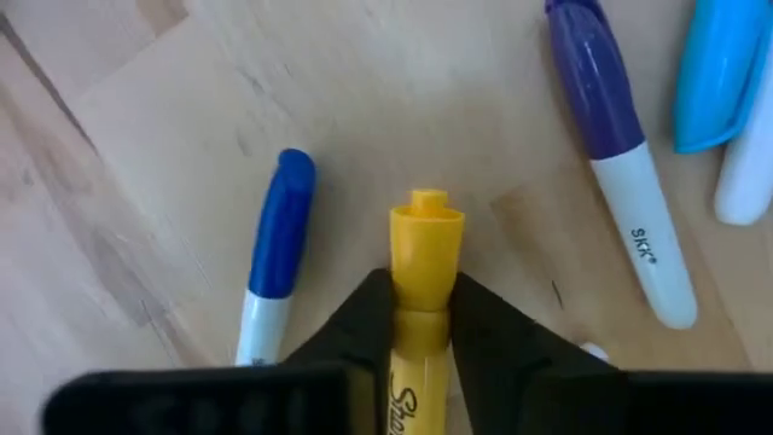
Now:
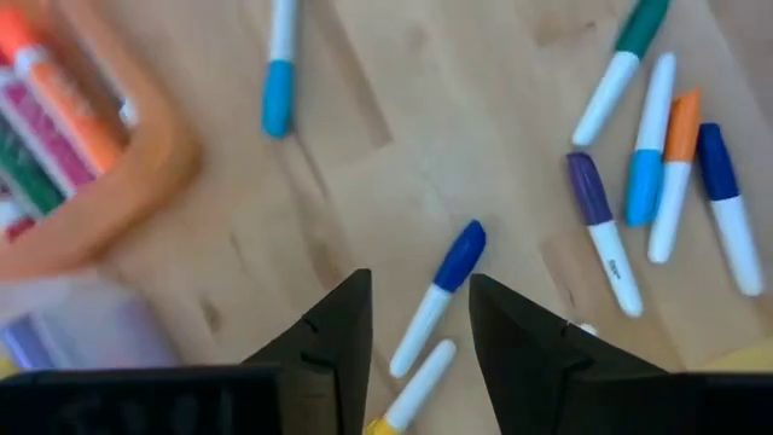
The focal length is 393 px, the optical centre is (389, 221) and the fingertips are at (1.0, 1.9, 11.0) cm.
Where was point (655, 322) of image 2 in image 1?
[722, 332]
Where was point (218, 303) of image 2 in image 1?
out of view
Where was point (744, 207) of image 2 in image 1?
out of view
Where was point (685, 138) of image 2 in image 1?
out of view
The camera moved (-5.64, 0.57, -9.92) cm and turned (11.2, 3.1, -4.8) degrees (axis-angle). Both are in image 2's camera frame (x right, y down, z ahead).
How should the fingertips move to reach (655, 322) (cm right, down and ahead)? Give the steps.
Match in image 1: (722, 332)
Lens distortion: small
With the camera's turn undone = (722, 332) rotated by (-11.2, -3.1, 4.8) degrees = (699, 443)
Shift in y = 443 − 322 = 121 px
Pixels from centre = 443 − 221 = 222 px
Depth = (focal length × move down − pixels from centre × move ahead) / shift = (393 × 0.57 − 222 × (-9.92)) / 121 = (224.01 − (-2202.24)) / 121 = 2426.25 / 121 = 20.1 cm
Right of the camera ≈ 13.8 cm
Down from the camera ≈ 5.2 cm
From the fingertips = (right, down, depth) − fingertips = (13.8, 5.2, 20.1) − (1.0, 1.9, 11.0) = (12.8, 3.3, 9.1) cm
If I closed now, would that point be between the fingertips? no
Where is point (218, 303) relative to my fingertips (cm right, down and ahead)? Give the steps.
Match in image 1: out of view, so can't triangulate
Depth by eye ≈ 20.8 cm
Right of the camera ≈ -9.2 cm
Down from the camera ≈ 4.4 cm
From the fingertips = (right, down, depth) − fingertips = (-9.2, 4.4, 20.8) − (1.0, 1.9, 11.0) = (-10.2, 2.5, 9.8) cm
If I closed now, would that point be between the fingertips? no
